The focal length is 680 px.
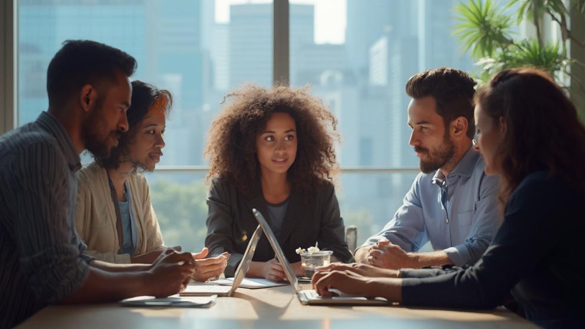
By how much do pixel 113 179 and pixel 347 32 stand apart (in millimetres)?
2556

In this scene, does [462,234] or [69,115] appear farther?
[462,234]

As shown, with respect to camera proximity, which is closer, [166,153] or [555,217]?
[555,217]

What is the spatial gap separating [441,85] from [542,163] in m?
1.12

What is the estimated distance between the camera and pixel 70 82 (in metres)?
1.96

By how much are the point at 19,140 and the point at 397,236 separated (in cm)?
166

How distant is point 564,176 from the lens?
5.57 ft

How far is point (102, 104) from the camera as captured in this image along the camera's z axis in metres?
2.00

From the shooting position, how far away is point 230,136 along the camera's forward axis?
10.5 ft

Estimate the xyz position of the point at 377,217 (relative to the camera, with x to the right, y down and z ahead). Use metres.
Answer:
(0.60, 0.38, 4.79)

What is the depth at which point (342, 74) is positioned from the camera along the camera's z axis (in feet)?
15.9

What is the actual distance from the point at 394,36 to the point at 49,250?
365cm

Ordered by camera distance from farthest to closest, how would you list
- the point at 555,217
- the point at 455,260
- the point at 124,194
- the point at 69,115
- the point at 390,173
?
the point at 390,173
the point at 124,194
the point at 455,260
the point at 69,115
the point at 555,217

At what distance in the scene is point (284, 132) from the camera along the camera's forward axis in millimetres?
3050

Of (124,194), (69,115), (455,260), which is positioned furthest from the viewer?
(124,194)

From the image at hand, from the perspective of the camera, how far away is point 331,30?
483 centimetres

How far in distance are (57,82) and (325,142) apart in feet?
4.99

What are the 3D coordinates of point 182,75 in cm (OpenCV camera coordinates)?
(-78, -64, 483)

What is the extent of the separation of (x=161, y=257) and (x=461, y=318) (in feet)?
2.76

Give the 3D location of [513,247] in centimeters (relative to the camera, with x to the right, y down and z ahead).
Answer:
(53, 20, 163)

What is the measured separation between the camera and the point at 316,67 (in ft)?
15.7

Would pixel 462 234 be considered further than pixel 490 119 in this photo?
Yes

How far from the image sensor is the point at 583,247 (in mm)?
1664
